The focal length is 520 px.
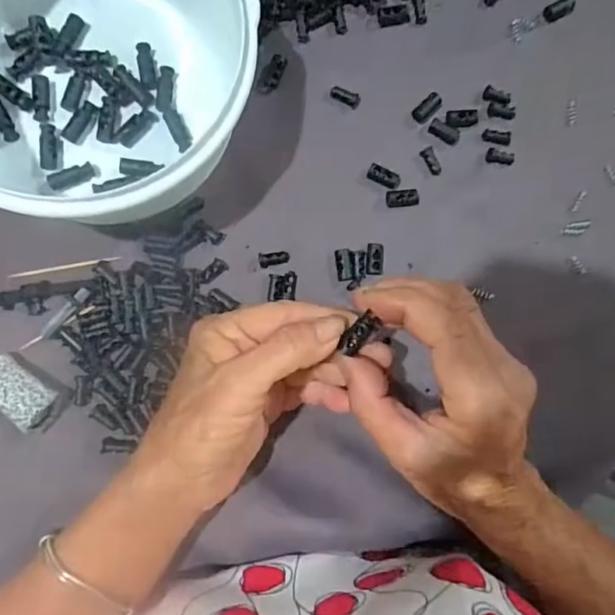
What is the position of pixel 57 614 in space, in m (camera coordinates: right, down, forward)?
(-0.110, 0.135, 0.227)

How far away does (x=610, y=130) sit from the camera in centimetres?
32.8

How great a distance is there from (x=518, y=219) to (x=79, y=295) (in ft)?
0.874

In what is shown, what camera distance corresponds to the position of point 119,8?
0.297m

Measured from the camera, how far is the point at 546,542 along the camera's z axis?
0.808 ft

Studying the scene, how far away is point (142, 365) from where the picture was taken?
0.950ft

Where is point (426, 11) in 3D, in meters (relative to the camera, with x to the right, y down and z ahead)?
(0.074, -0.184, 0.320)

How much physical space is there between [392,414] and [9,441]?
207 millimetres

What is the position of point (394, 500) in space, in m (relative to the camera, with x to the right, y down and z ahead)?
(0.048, 0.106, 0.285)

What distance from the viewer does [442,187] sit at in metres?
0.320

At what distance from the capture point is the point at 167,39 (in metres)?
0.303

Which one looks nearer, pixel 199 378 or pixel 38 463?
pixel 199 378

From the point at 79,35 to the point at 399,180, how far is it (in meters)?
0.202

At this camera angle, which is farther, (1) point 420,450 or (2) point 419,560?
(2) point 419,560

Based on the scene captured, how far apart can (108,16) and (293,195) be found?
0.146 meters

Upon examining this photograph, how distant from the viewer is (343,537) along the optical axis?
28.3 cm

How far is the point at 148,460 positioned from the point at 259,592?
3.70 inches

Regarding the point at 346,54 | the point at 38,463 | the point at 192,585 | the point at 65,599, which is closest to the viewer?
the point at 65,599

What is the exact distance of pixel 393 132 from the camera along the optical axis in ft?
1.041

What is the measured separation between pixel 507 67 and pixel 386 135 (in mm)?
90

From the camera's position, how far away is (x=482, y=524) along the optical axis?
248mm

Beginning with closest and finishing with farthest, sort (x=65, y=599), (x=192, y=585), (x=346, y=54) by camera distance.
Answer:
(x=65, y=599) < (x=192, y=585) < (x=346, y=54)
